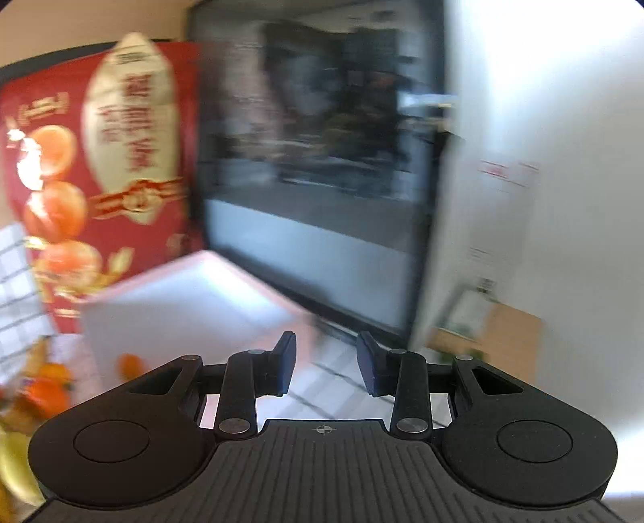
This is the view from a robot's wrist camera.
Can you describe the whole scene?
A black two-fingered gripper is at the bottom of a slightly blurry view of a white tiled surface. A red package with round orange shapes printed on it stands on the left near a pale pinkish box, with orange and yellow items in the lower left corner. A dark, reflective panel stands behind them, and a plain pale surface fills the right side.
Which is at a greater distance from the camera, the pink box at (193, 306) or the spot at (337, 202)?
The pink box at (193, 306).
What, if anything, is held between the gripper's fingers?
Nothing
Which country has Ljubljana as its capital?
Slovenia
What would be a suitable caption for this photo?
A black robot gripper faces a tiled surface with a red food package, a pale open box and some fruit-like items.
